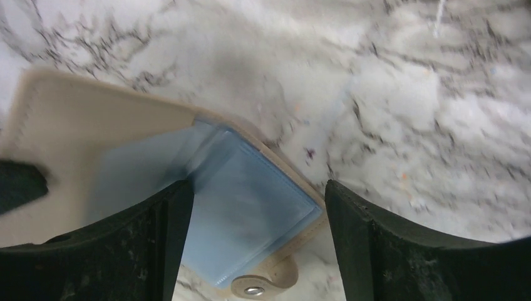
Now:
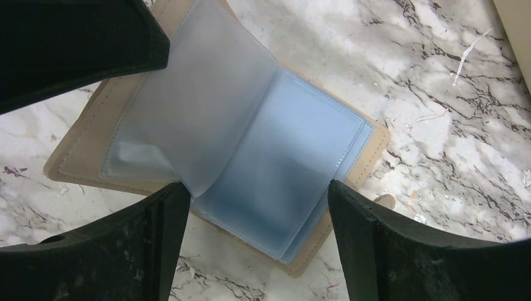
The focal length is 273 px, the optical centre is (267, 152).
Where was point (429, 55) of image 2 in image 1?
[394, 7]
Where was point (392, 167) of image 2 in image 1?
[373, 149]
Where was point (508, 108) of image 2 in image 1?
[523, 43]
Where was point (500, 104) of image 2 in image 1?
[508, 41]
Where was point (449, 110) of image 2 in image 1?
[434, 68]
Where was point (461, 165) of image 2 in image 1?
[463, 132]
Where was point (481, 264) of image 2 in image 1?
on the gripper
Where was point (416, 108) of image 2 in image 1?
[389, 76]
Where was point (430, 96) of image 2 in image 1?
[405, 57]
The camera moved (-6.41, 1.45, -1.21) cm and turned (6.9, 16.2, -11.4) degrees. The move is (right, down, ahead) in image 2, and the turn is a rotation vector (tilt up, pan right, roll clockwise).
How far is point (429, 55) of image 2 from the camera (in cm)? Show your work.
In image 1: (394, 7)
Lens distortion: small
Corrected for the turn = (394, 7) rotated by (-6.9, -16.2, 11.4) degrees = (325, 74)
Parallax in x = 325 - 429 = -104 px
Pixels from centre = 325 - 267 = 58 px
Depth = (focal length * move right - pixels from centre * move ahead) / parallax = (273 * (-6.41) - 58 * (-1.21)) / (-104) = (-1749.93 - (-70.18)) / (-104) = -1679.75 / (-104) = 16.2 cm
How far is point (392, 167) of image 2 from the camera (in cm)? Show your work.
In image 1: (373, 149)
Lens distortion: small
Corrected for the turn = (373, 149) rotated by (-6.9, -16.2, 11.4) degrees = (287, 194)
Parallax in x = 287 - 392 = -105 px
Pixels from centre = 287 - 267 = 20 px
Depth = (focal length * move right - pixels from centre * move ahead) / parallax = (273 * (-6.41) - 20 * (-1.21)) / (-105) = (-1749.93 - (-24.2)) / (-105) = -1725.73 / (-105) = 16.4 cm
